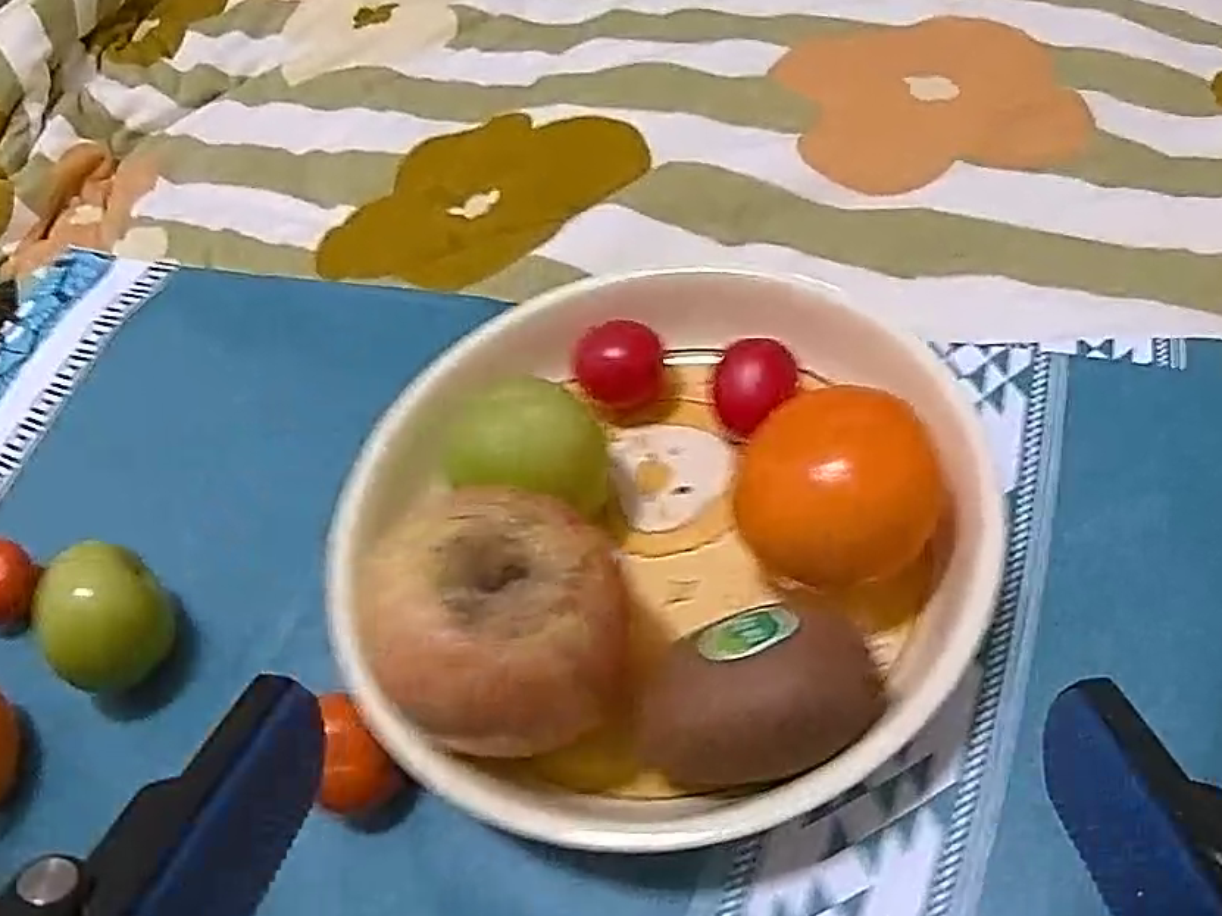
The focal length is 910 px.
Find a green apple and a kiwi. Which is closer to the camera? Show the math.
Green apple: at (527, 440), depth ≈ 26.2 cm
Kiwi: at (758, 691), depth ≈ 20.8 cm
Comparison: 20.8 < 26.2
Closer: kiwi
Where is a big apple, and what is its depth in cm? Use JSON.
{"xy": [491, 619], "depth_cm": 20.5}
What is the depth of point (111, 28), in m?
1.077
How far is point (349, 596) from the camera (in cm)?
25.8
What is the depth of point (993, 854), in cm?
21.1
